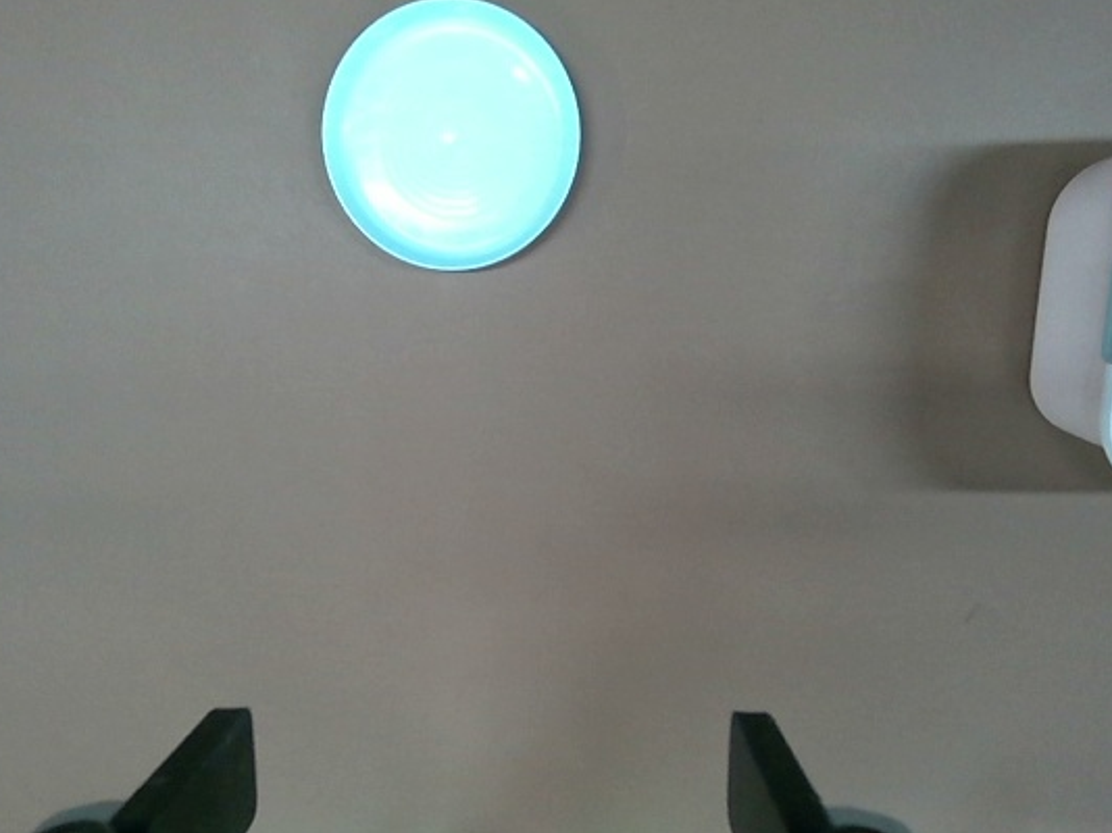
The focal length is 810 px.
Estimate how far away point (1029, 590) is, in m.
0.641
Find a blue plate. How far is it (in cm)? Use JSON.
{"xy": [448, 115], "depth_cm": 58.0}
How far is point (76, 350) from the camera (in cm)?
63.5
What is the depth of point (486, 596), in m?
0.663
